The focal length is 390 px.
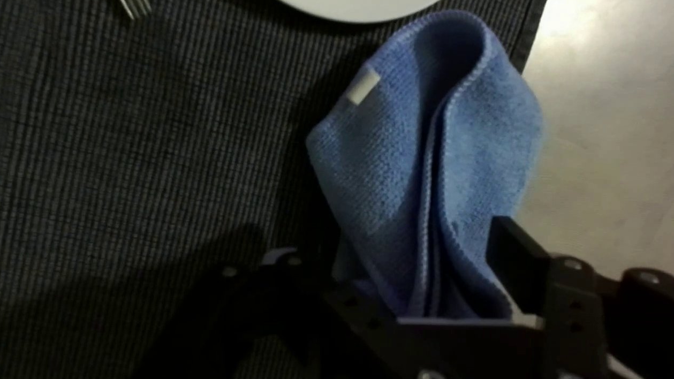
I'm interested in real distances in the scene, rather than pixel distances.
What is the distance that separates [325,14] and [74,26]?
0.323 ft

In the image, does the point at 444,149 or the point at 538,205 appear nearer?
the point at 444,149

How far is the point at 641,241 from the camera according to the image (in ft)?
0.761

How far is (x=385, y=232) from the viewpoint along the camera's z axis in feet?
0.500

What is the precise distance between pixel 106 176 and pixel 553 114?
0.217 metres

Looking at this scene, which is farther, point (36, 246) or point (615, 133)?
point (615, 133)

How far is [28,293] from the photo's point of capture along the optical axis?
0.549ft

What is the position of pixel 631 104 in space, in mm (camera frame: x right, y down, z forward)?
(161, -46, 215)

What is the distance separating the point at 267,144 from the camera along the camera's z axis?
0.175m

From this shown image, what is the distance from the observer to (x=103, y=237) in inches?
6.66

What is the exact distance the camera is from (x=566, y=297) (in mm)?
96

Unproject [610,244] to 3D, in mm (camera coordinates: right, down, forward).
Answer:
(158, 32, 228)

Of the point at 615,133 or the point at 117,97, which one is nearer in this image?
the point at 117,97

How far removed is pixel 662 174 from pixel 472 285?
0.547ft

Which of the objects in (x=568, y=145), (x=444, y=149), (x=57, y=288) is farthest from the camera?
(x=568, y=145)

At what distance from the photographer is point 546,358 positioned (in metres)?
0.074

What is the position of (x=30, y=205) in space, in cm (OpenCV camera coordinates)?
(-12.6, 0.7, 16.2)

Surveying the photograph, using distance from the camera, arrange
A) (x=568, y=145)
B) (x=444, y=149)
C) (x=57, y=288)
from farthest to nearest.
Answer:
(x=568, y=145) → (x=57, y=288) → (x=444, y=149)

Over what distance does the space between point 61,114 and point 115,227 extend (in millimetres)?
51

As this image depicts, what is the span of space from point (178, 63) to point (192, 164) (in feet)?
0.138

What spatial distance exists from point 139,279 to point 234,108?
0.284 ft

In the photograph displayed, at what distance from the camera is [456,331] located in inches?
3.64

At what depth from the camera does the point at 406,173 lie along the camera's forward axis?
5.97 inches
